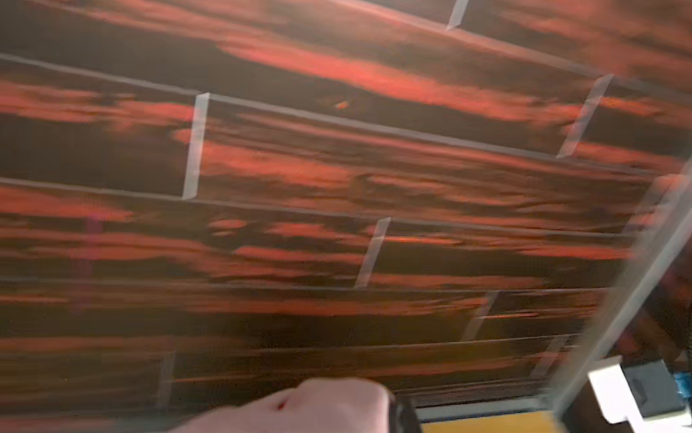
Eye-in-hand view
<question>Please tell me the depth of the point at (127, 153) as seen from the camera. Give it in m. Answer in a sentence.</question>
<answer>The camera is separated from the point at (127, 153) by 0.444 meters.</answer>
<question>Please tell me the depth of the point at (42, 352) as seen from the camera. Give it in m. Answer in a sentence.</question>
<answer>The camera is separated from the point at (42, 352) by 0.565 meters.</answer>
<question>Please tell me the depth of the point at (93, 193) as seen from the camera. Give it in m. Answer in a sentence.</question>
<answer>The camera is separated from the point at (93, 193) by 0.461 meters.</answer>
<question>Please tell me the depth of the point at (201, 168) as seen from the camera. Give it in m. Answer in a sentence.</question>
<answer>The camera is separated from the point at (201, 168) by 0.468 meters.</answer>
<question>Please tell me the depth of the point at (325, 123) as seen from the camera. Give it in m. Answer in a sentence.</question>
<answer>The camera is separated from the point at (325, 123) by 0.468 meters.</answer>
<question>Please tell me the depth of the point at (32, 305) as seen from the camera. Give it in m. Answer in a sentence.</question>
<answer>The camera is separated from the point at (32, 305) by 0.523 meters.</answer>
